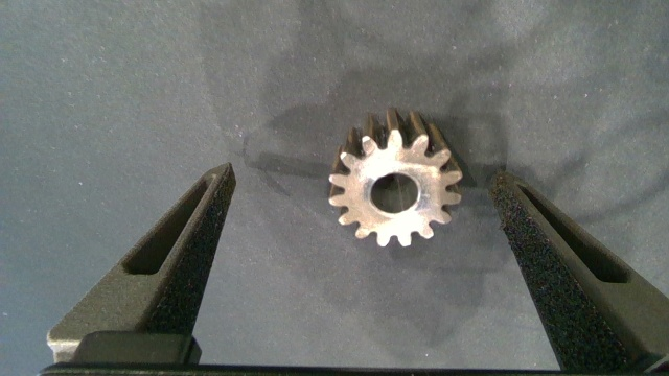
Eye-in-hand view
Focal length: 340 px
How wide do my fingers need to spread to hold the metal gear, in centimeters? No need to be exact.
~4 cm
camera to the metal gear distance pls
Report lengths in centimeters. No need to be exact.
~12 cm
